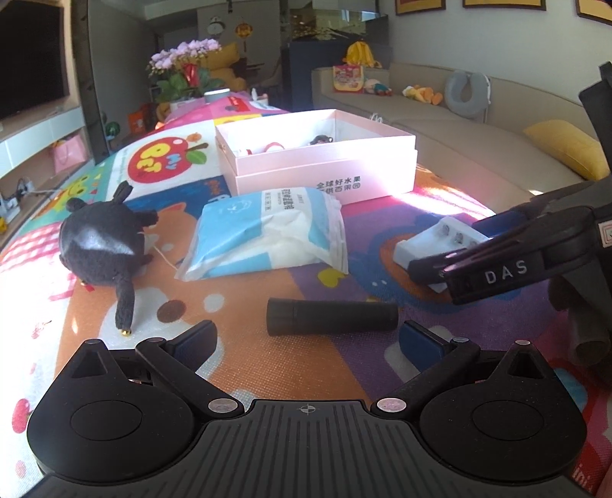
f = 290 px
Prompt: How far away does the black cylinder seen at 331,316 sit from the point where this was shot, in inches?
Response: around 6.2 inches

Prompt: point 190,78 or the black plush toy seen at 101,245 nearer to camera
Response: the black plush toy seen at 101,245

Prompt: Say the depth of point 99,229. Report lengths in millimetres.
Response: around 175 millimetres

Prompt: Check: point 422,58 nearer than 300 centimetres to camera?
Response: yes

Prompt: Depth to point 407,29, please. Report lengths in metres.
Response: around 1.802 metres

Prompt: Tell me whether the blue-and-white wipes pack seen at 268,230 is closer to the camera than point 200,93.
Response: yes

